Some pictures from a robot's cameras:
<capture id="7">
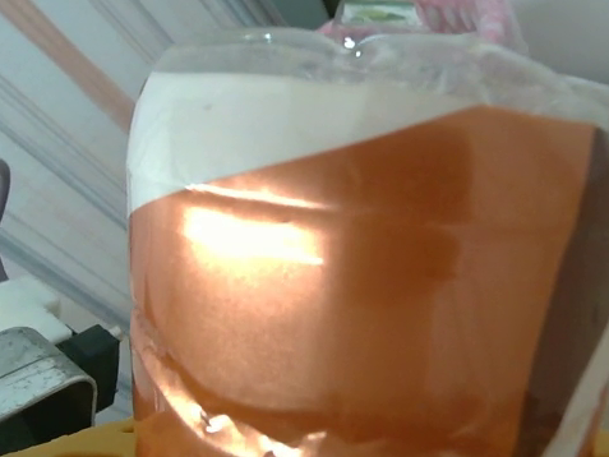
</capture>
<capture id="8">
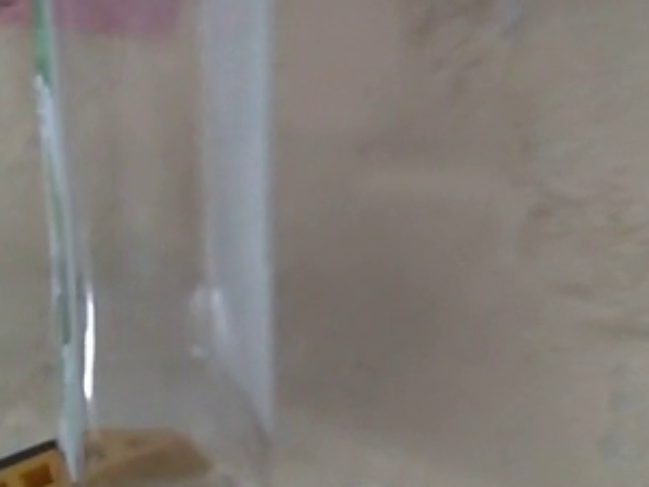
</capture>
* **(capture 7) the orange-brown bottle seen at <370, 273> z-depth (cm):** 5.2
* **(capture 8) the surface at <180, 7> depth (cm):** 14.2
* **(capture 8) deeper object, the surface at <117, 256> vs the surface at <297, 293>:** surface at <297, 293>
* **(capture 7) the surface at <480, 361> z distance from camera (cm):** 5.1
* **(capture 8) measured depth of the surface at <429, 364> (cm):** 27.9
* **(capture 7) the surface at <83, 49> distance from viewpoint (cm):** 65.8
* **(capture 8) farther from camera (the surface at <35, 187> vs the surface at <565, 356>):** surface at <35, 187>
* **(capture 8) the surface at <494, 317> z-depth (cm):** 26.1
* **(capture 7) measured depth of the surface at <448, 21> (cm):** 36.9
